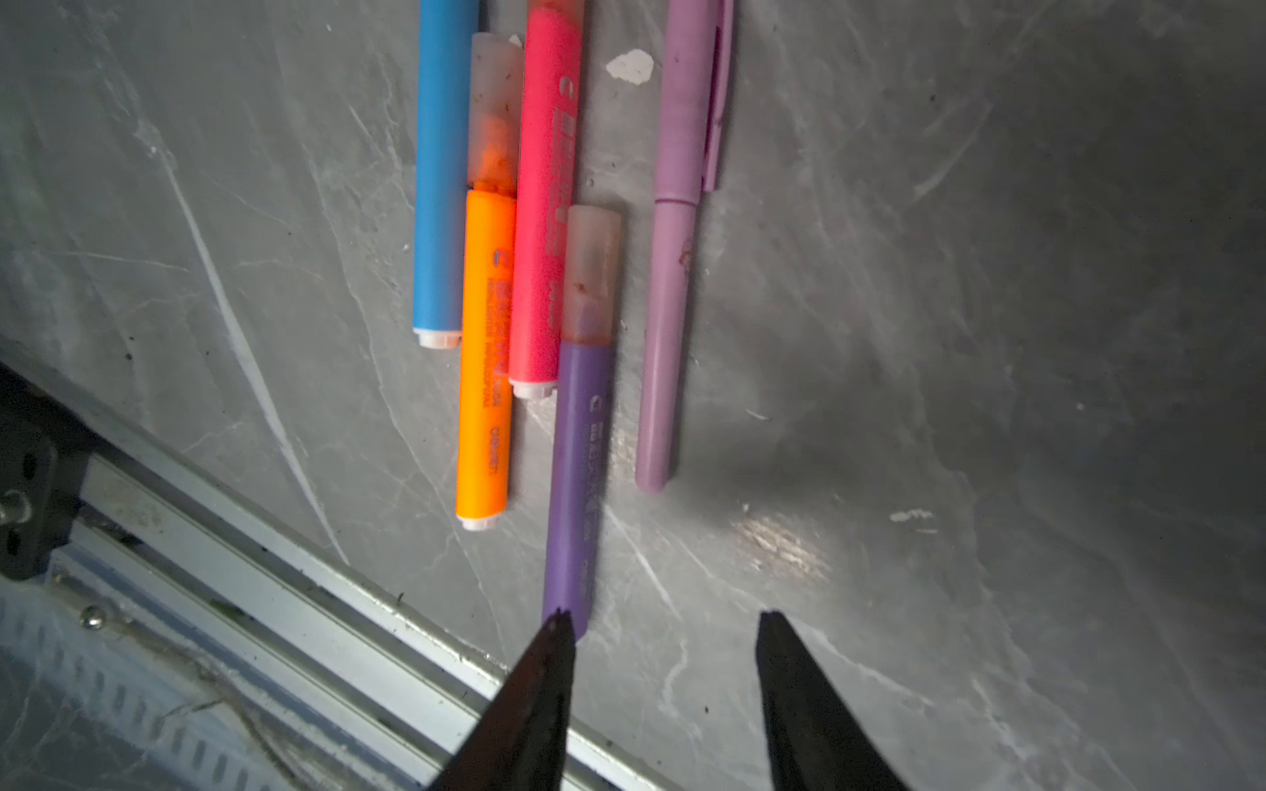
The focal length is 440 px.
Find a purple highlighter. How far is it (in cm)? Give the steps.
Pixel: (591, 278)
Edge pixels: (556, 420), (606, 424)
Size in pixels = sqrt((606 - 556)**2 + (424 - 420)**2) = 50 px
Real size ~ 1.5 cm
Depth = focal length * real size / size in pixels = 440 * 1.5 / 50 = 13.2 cm
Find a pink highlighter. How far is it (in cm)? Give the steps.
Pixel: (551, 70)
Edge pixels: (518, 197), (571, 200)
Size in pixels = sqrt((571 - 518)**2 + (200 - 197)**2) = 53 px
Real size ~ 1.4 cm
Depth = focal length * real size / size in pixels = 440 * 1.4 / 53 = 11.6 cm
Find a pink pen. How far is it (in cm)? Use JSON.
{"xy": [665, 317], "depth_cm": 12.4}
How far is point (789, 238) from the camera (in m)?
0.13
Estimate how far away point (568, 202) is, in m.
0.13
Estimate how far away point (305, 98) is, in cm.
14.3
